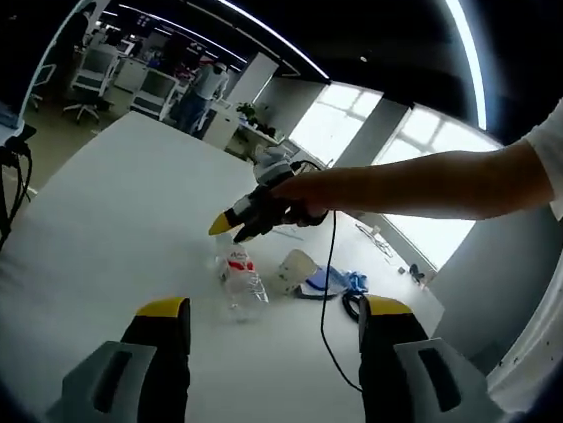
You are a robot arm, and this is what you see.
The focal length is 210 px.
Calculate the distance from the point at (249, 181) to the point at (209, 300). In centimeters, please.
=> About 64 centimeters
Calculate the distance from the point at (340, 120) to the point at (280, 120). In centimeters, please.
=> About 205 centimeters
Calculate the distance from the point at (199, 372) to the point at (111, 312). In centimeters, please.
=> About 13 centimeters
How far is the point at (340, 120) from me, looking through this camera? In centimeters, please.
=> About 377 centimeters
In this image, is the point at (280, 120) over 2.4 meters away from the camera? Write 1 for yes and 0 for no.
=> 1
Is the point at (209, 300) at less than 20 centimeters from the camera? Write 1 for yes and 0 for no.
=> 0
